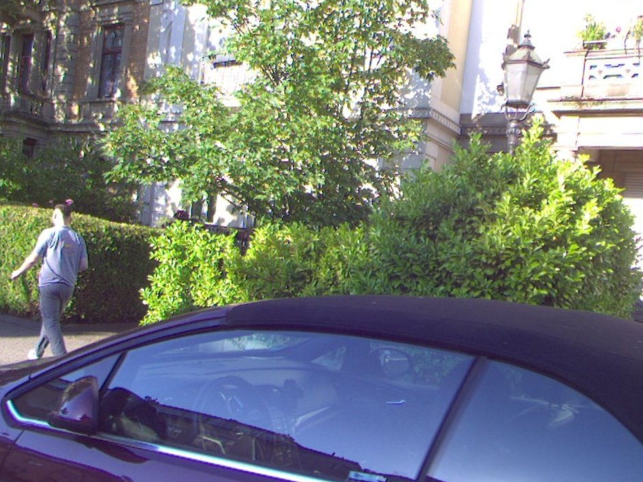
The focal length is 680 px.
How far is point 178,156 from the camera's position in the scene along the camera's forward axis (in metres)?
9.70

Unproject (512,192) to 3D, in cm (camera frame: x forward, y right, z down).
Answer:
(665, 190, -46)

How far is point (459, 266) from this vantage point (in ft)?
20.7

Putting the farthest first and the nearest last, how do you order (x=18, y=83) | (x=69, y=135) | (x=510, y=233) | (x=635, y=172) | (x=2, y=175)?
(x=18, y=83) > (x=69, y=135) > (x=2, y=175) > (x=635, y=172) > (x=510, y=233)

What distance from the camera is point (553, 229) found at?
6.61 meters

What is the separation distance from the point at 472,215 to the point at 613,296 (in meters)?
2.66

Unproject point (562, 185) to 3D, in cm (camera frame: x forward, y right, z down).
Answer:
(657, 238, -52)

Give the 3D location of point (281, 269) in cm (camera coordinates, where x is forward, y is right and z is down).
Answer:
(786, -45, 32)

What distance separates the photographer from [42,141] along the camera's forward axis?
2330cm

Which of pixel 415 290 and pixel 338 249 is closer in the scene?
pixel 415 290

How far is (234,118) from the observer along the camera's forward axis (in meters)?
10.9

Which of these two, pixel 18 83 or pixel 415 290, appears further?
pixel 18 83

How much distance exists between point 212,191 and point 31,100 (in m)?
16.5

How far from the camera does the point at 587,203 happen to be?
7224 mm

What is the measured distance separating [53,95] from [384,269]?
19698 millimetres

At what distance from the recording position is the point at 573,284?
6387 mm

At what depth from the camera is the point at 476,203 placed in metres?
6.73

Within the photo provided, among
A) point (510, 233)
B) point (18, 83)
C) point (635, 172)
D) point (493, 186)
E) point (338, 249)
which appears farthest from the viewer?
point (18, 83)

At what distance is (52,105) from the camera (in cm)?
2344

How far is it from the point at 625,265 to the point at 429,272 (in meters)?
2.89

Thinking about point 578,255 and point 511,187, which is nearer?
point 578,255

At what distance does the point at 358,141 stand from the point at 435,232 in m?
3.96

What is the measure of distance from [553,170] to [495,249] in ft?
4.12
